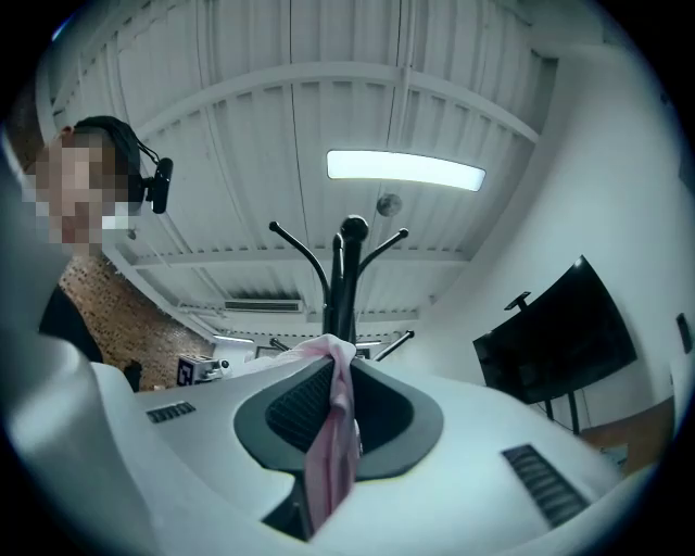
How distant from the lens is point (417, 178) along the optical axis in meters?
0.94

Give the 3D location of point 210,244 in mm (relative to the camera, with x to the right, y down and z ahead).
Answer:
(-1808, -412, 1769)

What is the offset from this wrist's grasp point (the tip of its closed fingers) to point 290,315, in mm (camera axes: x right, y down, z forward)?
(-930, 605, 2484)

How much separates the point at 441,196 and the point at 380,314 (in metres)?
2.48

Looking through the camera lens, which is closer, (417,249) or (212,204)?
(212,204)

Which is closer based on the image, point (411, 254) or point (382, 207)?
point (382, 207)

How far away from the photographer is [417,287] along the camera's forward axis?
2.64 metres

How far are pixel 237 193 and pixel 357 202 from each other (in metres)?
1.21

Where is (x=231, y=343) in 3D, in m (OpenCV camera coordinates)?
(-3.003, 1.773, 3.568)

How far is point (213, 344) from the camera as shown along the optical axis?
3.48 m

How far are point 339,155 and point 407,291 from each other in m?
2.40

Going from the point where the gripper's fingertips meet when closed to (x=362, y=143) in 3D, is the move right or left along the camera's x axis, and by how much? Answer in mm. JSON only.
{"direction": "right", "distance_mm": 130}

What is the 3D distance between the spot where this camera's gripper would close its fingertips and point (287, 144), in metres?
1.55

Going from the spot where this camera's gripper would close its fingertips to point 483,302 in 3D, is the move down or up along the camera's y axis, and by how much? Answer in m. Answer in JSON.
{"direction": "down", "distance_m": 0.277}

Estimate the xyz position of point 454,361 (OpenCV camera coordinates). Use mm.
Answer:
(1648, 1306, 2067)

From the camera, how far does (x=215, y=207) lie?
4.600 ft

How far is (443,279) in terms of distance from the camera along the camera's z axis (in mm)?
2465

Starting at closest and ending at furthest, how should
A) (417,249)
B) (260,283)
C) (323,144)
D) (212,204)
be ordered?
(323,144) < (212,204) < (417,249) < (260,283)

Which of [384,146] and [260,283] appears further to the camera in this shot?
[260,283]

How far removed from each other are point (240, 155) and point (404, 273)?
2.40 metres

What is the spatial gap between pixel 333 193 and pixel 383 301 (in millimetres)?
2125

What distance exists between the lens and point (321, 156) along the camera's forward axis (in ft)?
3.84

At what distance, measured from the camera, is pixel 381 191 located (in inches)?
55.93

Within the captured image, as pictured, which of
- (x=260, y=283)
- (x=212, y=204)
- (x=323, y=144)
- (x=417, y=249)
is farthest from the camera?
(x=260, y=283)

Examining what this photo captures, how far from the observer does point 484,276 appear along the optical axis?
1.67m

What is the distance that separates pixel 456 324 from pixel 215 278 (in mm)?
3911

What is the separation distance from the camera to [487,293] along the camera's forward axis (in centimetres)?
162.0
